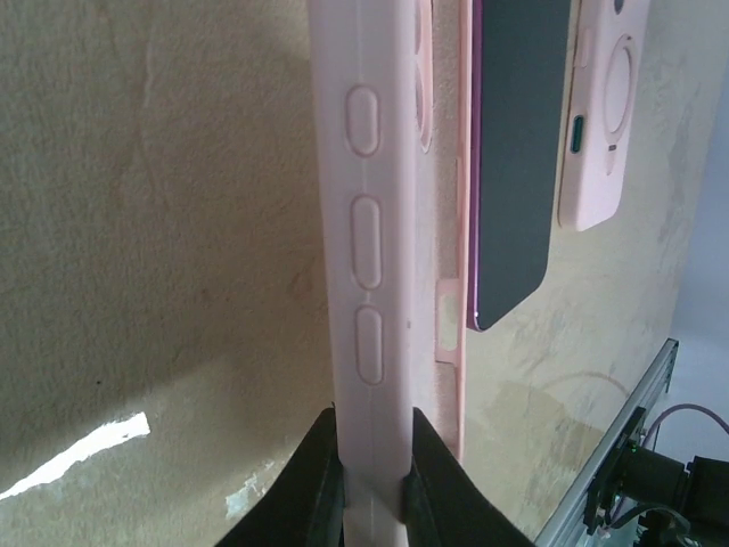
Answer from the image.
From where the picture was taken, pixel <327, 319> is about thirteen centimetres away.
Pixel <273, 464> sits thirteen centimetres from the camera.
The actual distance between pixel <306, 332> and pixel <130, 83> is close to seven centimetres.
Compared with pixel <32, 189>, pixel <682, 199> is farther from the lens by forty-five centimetres.
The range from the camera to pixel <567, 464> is thirty-eight centimetres.
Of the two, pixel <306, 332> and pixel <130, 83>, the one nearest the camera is pixel <130, 83>.
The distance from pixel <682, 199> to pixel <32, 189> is sixty-three centimetres.
